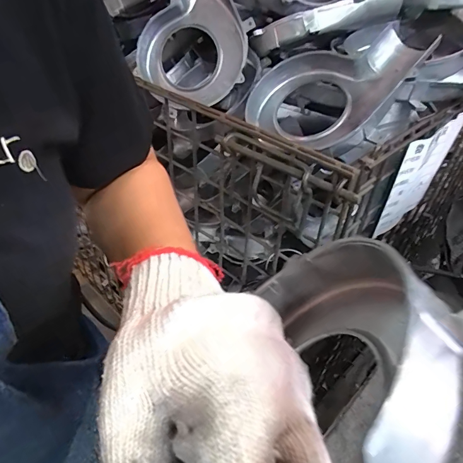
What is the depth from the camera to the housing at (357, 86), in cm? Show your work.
Edge pixels: (245, 118), (440, 36)
Real size across the line of sight ≈ 25.6 cm
Size in the image = √((440 - 245)² + (118 - 36)²) = 212 px
Focal length ≈ 380 px
Distance from the camera = focal length × real size / size in the image = 380 × 25.6 / 212 = 45.9 cm
